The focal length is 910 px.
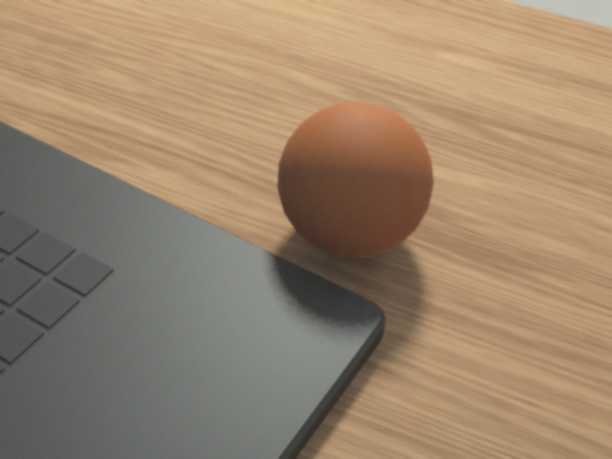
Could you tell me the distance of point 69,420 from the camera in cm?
29.9

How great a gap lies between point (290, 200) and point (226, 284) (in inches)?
1.60

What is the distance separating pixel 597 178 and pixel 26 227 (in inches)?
10.09

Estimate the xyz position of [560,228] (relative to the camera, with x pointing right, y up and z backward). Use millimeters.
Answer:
(111, 1, -398)

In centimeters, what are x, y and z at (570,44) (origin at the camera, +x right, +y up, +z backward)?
(14.8, 10.3, -50.8)

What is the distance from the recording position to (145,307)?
33.6 centimetres

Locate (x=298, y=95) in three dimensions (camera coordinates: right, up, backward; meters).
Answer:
(-0.004, 0.068, -0.458)

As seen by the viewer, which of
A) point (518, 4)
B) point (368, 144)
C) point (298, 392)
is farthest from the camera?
point (518, 4)

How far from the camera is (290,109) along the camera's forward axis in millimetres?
449

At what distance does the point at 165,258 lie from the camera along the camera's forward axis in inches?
13.96

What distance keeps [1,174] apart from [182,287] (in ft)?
0.333

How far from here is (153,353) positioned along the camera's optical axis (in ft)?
1.054

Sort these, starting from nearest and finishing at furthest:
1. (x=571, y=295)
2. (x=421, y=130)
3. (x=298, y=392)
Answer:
(x=298, y=392), (x=571, y=295), (x=421, y=130)

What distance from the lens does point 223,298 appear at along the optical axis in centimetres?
34.2

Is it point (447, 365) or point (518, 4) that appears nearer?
point (447, 365)

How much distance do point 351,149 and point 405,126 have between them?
1.10 inches

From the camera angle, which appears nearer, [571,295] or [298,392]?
[298,392]

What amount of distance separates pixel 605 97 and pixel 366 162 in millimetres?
197

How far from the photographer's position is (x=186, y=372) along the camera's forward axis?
0.316 meters

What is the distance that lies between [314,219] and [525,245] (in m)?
0.102

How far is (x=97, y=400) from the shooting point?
1.003 feet

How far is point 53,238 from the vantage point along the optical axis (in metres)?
0.358
